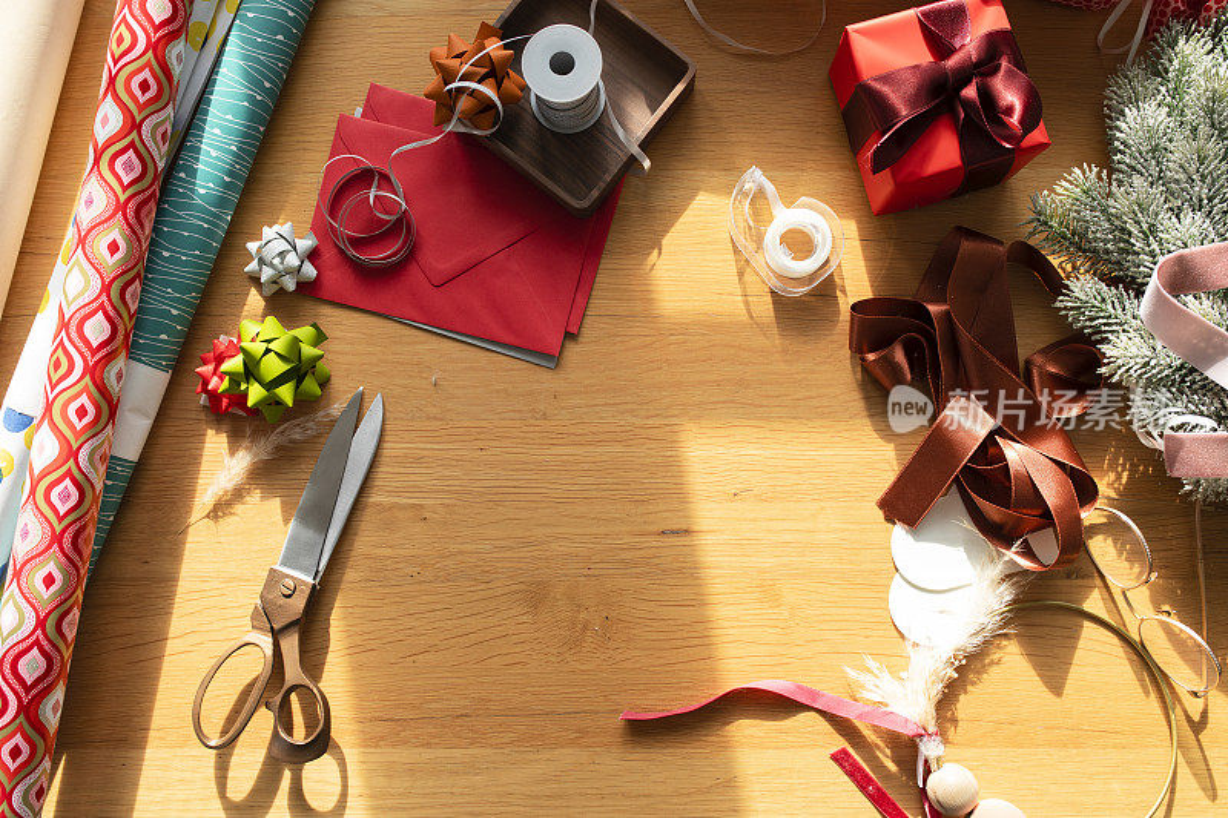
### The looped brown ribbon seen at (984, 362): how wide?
Close to 15.5 centimeters.

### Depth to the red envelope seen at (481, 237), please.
That's 66.9 centimeters.

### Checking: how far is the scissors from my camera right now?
It's about 62.0 centimeters away.

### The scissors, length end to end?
Probably 21.8 centimeters.

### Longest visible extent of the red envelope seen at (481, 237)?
17.5 centimeters.

